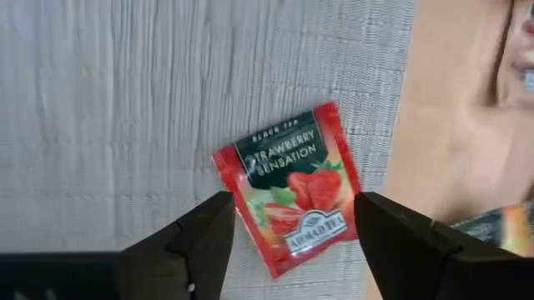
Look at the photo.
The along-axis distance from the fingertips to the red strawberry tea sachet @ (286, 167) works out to 2.6 centimeters.
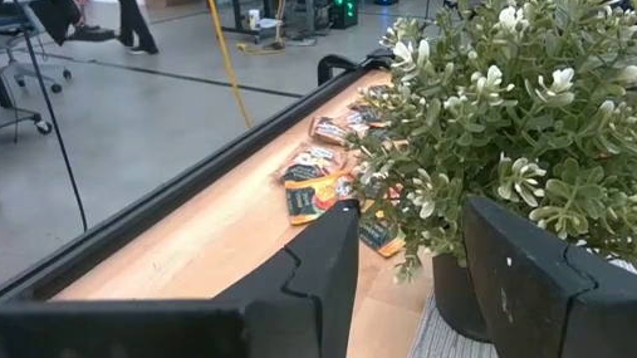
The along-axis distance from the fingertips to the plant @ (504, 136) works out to 6.2 centimeters.
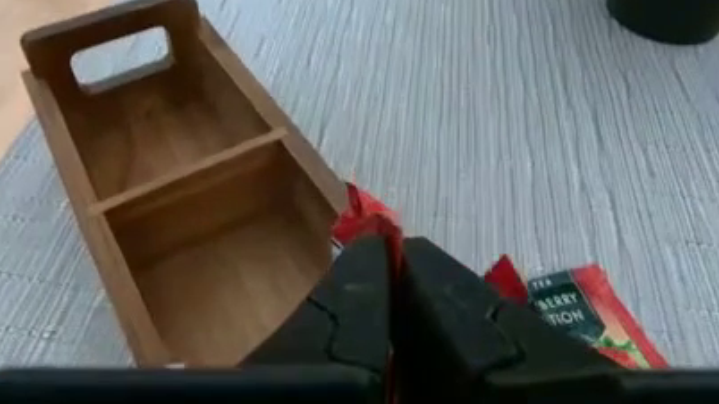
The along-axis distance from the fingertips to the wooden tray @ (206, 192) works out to 8.9 centimeters.
